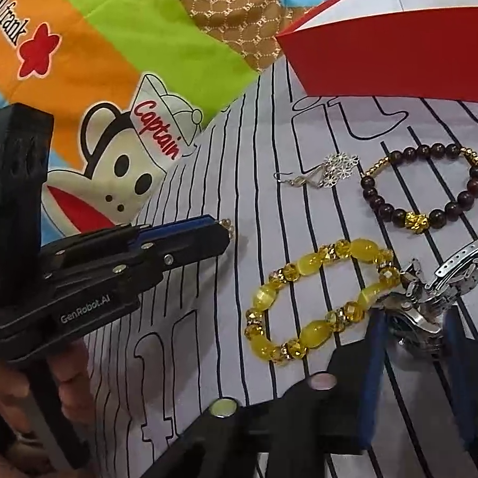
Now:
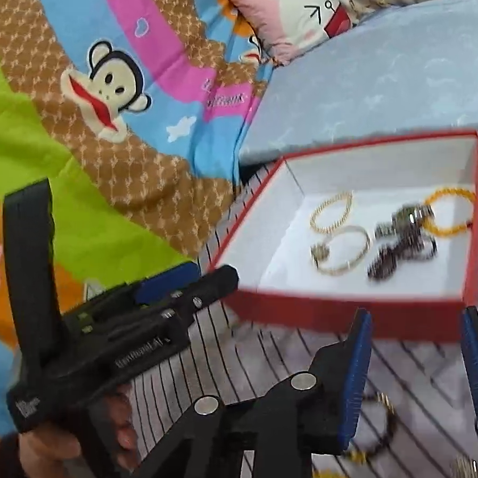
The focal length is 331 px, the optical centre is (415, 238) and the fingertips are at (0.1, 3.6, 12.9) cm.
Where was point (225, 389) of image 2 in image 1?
[265, 166]
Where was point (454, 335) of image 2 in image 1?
out of view
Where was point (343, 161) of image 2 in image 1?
out of view
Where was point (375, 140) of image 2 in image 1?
out of view
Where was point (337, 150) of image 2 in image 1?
out of view
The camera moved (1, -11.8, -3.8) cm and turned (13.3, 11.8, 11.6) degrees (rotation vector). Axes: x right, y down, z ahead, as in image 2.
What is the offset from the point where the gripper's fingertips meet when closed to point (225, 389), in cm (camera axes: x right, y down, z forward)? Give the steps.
Match in image 1: (265, 166)
Lens distortion: too large to triangulate
Depth by eye ≈ 24.0 cm
Right of the camera ≈ -17.2 cm
Down from the camera ≈ 13.7 cm
Offset = (right, down, depth) - fingertips = (-17.2, 13.7, 24.0) - (0.1, 3.6, 12.9) = (-17.3, 10.1, 11.1) cm
If I closed now, would that point be between the fingertips? no
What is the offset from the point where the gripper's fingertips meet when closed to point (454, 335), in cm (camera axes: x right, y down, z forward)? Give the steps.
Match in image 1: out of view, so can't triangulate
Depth by eye ≈ 21.7 cm
Right of the camera ≈ 2.7 cm
Down from the camera ≈ 6.6 cm
Offset = (right, down, depth) - fingertips = (2.7, 6.6, 21.7) - (0.1, 3.6, 12.9) = (2.6, 3.0, 8.8) cm
If I closed now, would that point be between the fingertips? no
